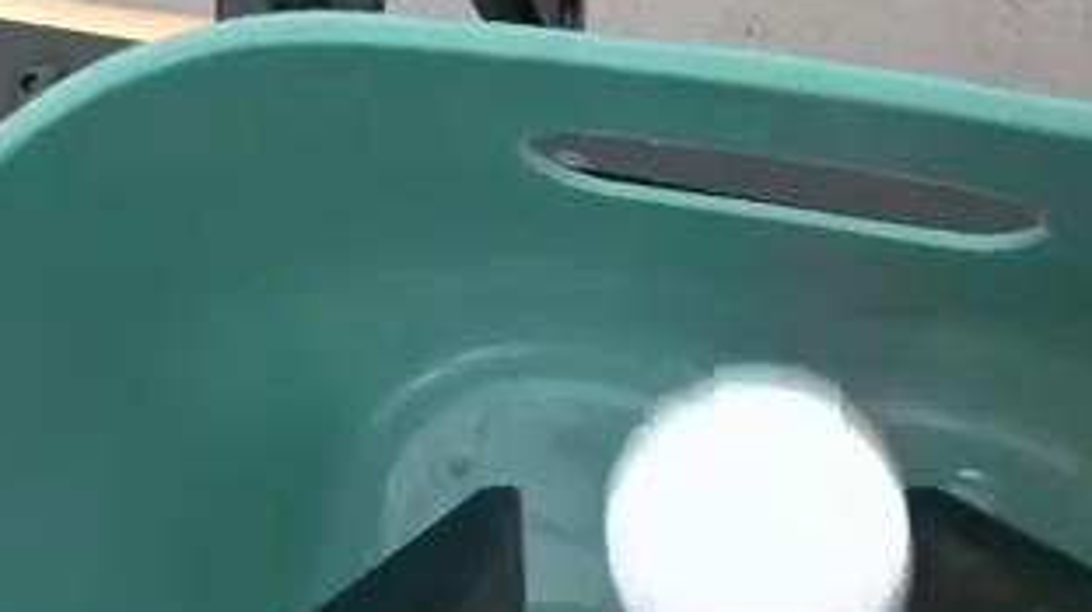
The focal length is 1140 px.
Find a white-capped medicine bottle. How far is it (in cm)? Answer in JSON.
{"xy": [761, 540], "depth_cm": 9.6}
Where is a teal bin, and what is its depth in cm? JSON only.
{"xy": [113, 306], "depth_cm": 11.4}
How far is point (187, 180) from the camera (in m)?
0.106
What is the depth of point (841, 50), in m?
1.014
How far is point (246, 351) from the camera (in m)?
0.134
